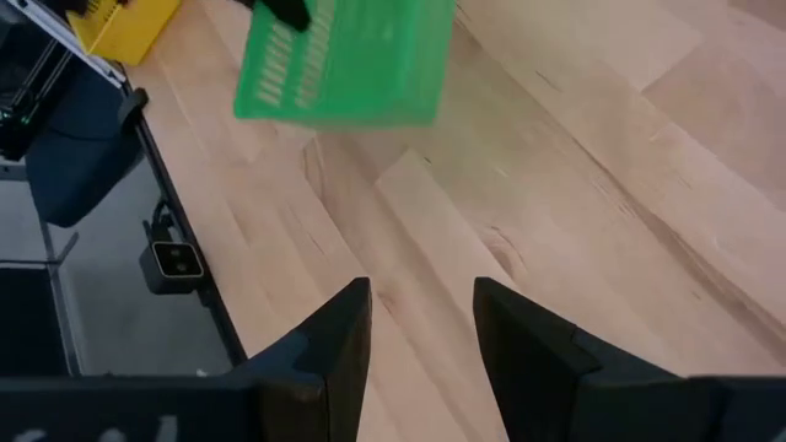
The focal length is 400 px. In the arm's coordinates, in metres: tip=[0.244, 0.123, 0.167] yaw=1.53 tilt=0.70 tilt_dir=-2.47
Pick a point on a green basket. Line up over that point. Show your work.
Green basket: at (353, 73)
Where the gripper would land: (534, 288)
Gap right in the picture ~ -0.102 m
Gap up in the picture ~ 0.147 m
Picture right, in the arm's axes = (cos(yaw), sin(yaw)) = (cos(1.53), sin(1.53)) = (0.041, 0.999)
Picture up, in the arm's axes = (-sin(yaw), cos(yaw)) = (-0.999, 0.041)
Move = gap right * picture right + gap up * picture up = -0.102 * (0.041, 0.999) + 0.147 * (-0.999, 0.041) = (-0.151, -0.096) m
New position = tip + move = (0.244, 0.123) + (-0.151, -0.096) = (0.093, 0.027) m
Distance to move = sqrt((-0.151)**2 + (-0.096)**2) = 0.179 m
Lined up before moving (within 0.02 m)? 0.179 >= 0.02, so no
